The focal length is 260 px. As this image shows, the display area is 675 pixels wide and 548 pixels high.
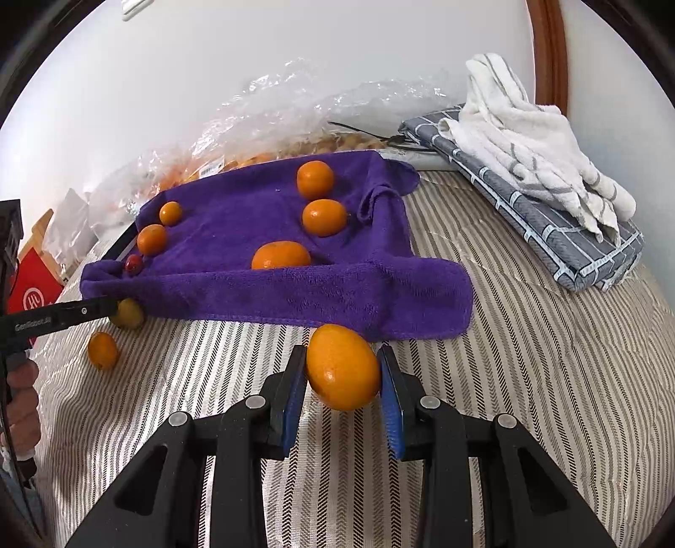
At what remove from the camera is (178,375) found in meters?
0.143

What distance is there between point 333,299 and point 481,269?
0.113 metres

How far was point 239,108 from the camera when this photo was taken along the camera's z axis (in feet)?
1.105

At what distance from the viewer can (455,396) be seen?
0.378 feet

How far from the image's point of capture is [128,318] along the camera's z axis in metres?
0.165

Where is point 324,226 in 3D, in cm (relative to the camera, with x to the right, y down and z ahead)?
(-1.4, -4.7, 19.8)

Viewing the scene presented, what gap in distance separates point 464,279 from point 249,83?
1.502ft

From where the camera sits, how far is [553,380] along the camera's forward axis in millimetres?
105

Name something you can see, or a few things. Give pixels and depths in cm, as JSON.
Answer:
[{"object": "purple towel", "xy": [262, 236], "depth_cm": 22.8}, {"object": "orange", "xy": [342, 374], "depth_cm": 9.6}]

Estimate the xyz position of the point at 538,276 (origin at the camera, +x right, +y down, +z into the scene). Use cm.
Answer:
(15.0, -0.8, 15.8)

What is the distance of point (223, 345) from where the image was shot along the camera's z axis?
0.157 m

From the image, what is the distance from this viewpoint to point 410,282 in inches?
5.34

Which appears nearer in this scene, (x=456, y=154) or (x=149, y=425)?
(x=149, y=425)

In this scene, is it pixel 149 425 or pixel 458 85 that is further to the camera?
pixel 458 85

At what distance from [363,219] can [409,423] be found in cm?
15.8

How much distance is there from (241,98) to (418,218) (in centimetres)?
36.1

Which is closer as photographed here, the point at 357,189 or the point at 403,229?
the point at 403,229

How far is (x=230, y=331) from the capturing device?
0.165 metres
